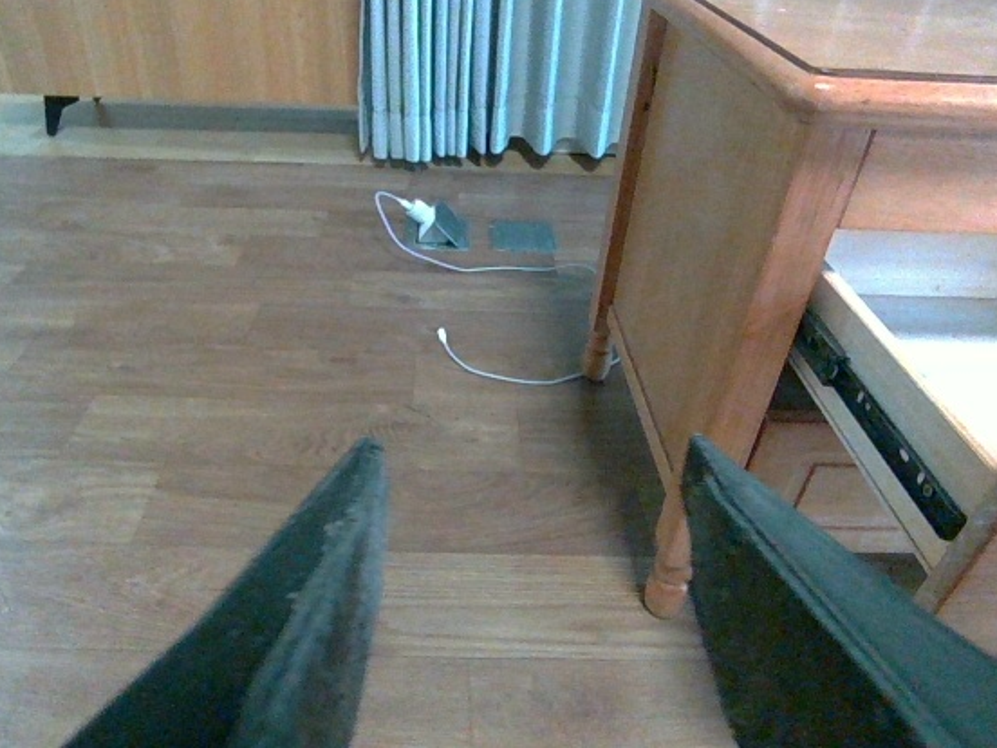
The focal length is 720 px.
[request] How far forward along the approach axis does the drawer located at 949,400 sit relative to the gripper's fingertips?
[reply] Roughly 21.3 cm
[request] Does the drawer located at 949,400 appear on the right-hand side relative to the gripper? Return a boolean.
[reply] True
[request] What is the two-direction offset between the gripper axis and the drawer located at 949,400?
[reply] Right by 24.0 cm; down by 14.2 cm
